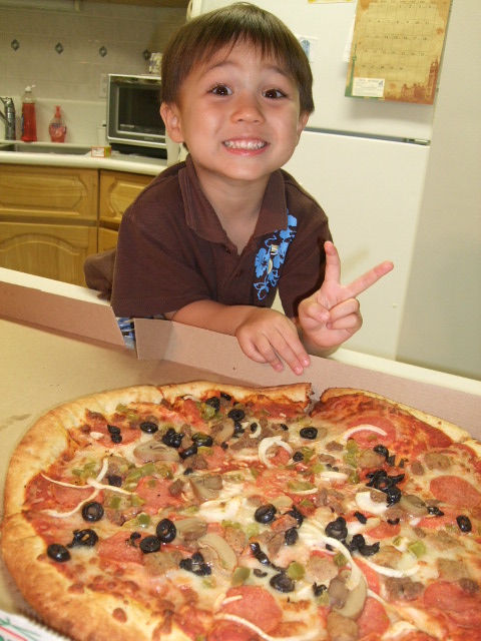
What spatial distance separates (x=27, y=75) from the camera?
14.2ft

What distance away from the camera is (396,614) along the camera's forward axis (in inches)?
33.5

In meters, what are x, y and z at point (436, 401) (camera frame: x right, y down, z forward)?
(0.38, 0.16, 1.28)

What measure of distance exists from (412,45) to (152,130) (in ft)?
5.77

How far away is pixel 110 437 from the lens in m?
1.19

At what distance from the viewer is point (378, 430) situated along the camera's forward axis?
1214mm

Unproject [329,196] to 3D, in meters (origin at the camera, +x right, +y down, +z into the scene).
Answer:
(0.36, -0.50, 2.63)

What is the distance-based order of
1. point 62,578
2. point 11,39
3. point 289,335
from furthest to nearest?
point 11,39
point 289,335
point 62,578

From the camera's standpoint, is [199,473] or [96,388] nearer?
[199,473]

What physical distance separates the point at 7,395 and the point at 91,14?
12.2 feet

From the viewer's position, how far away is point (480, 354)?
8.90ft

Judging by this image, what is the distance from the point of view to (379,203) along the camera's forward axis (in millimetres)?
2561

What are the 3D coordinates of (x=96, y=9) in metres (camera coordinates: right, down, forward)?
(-0.94, -2.04, 4.27)

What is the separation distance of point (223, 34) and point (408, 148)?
124 centimetres

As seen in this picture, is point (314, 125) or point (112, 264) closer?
point (112, 264)

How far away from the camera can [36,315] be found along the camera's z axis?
1.58 meters

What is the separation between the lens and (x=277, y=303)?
2.82 meters

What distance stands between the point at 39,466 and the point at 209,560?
0.35m

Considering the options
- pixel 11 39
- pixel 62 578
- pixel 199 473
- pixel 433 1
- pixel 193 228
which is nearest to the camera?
pixel 62 578

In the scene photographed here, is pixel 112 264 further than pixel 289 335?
Yes

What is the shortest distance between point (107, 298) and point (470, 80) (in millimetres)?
1655

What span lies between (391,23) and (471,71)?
0.35 meters

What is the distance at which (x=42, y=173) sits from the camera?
12.0ft
